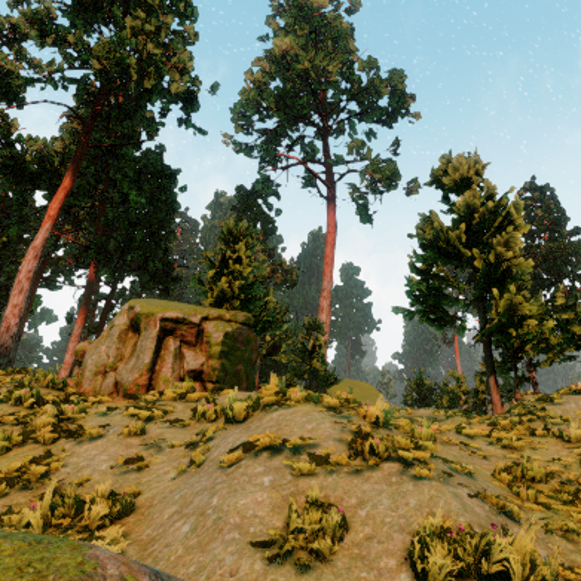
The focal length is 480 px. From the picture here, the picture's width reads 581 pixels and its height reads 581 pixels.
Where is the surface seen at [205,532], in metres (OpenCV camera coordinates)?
(-0.86, 2.61, 5.93)

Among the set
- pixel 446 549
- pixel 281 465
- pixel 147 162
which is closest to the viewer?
pixel 446 549

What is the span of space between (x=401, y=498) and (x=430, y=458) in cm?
133

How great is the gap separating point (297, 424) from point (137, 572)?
597 cm

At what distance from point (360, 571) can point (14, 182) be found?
3524 cm

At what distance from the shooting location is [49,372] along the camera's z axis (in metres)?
13.5

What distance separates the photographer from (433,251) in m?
17.9

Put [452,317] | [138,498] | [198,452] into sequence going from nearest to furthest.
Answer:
[138,498] < [198,452] < [452,317]

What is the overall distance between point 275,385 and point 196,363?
3.68 m

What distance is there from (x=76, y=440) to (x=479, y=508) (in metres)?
6.94

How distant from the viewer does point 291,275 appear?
58.7 m

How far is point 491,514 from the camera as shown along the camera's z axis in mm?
5902

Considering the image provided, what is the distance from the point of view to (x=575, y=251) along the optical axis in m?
45.1

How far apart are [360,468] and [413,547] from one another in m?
1.64

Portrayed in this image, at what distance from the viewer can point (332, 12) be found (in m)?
58.7

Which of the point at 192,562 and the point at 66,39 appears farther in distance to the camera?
the point at 66,39

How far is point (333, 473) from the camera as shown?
6.71 metres

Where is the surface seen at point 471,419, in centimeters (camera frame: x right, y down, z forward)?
(509, 351, 1322)

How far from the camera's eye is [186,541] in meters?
5.97

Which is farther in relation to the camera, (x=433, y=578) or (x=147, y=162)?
(x=147, y=162)

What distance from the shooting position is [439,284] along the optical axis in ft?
56.9

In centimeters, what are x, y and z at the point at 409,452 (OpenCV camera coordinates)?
(170, 220, 684)

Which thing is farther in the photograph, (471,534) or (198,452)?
(198,452)
